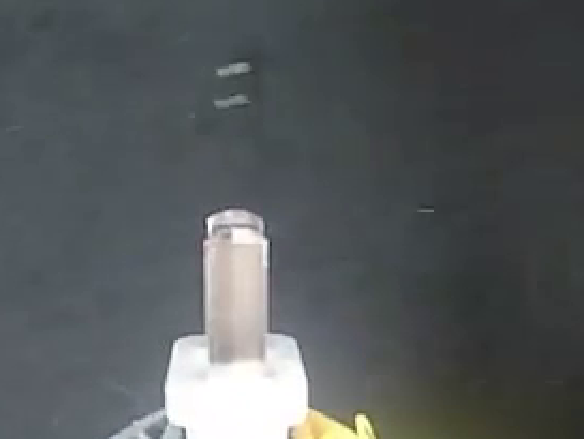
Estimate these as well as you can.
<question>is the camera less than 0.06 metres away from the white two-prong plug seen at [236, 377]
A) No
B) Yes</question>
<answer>A</answer>
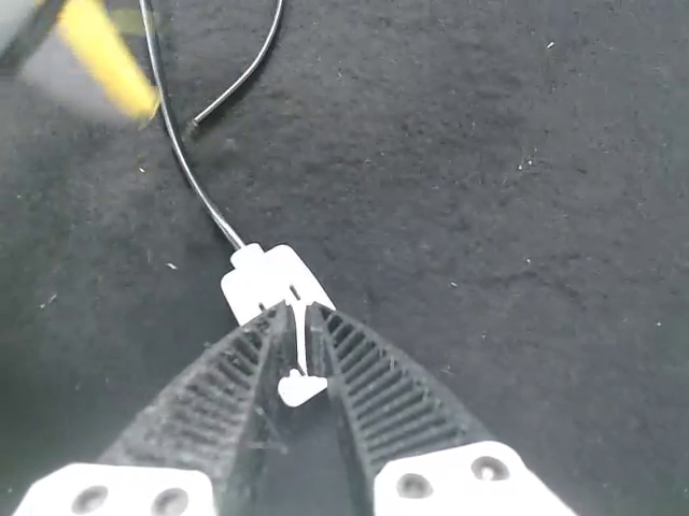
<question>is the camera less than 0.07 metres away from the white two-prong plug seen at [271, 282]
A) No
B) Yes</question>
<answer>A</answer>
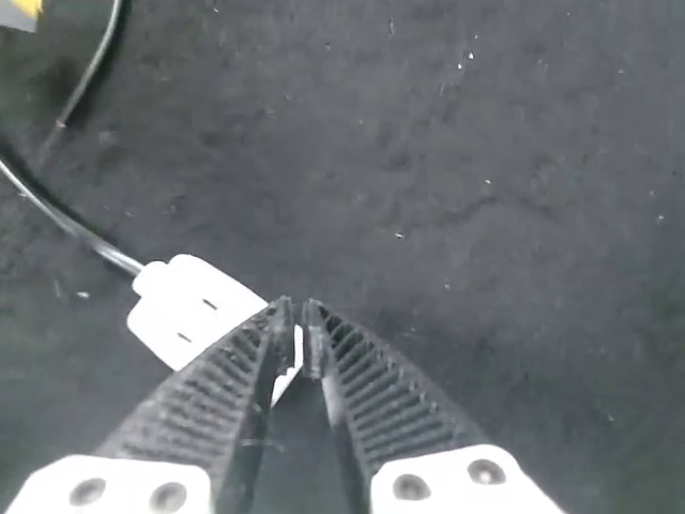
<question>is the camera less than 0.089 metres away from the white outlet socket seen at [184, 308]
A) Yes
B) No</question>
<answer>B</answer>
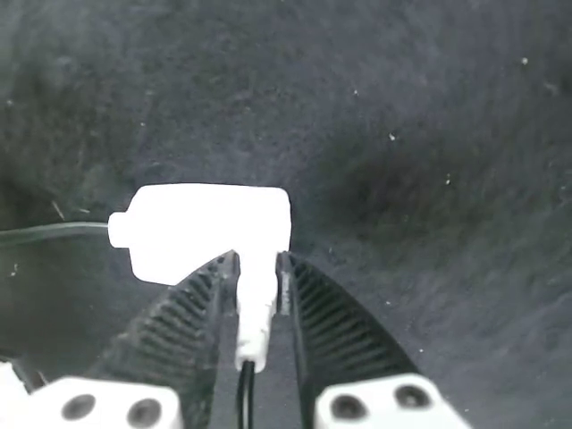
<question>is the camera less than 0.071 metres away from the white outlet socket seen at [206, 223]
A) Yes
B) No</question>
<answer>B</answer>
